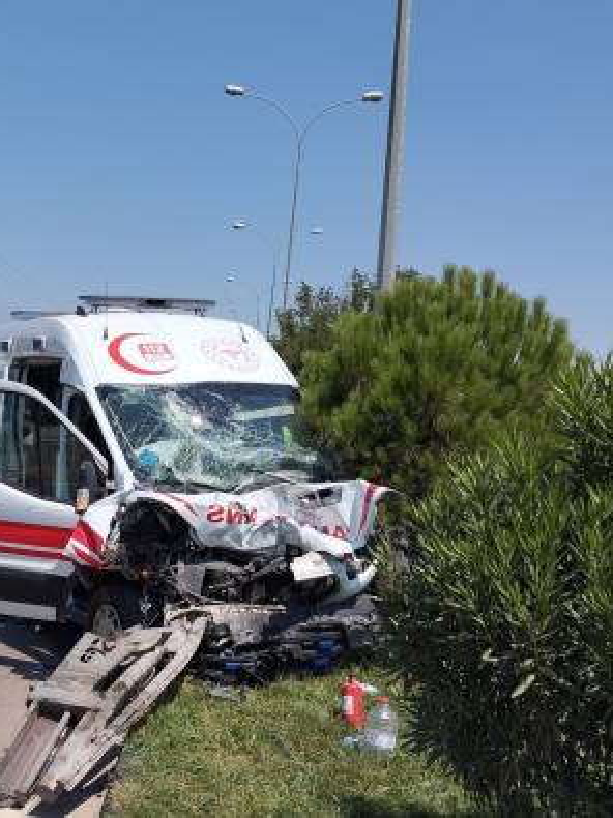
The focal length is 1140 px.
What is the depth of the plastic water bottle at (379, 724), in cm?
600.0
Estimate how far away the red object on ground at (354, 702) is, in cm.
646.5
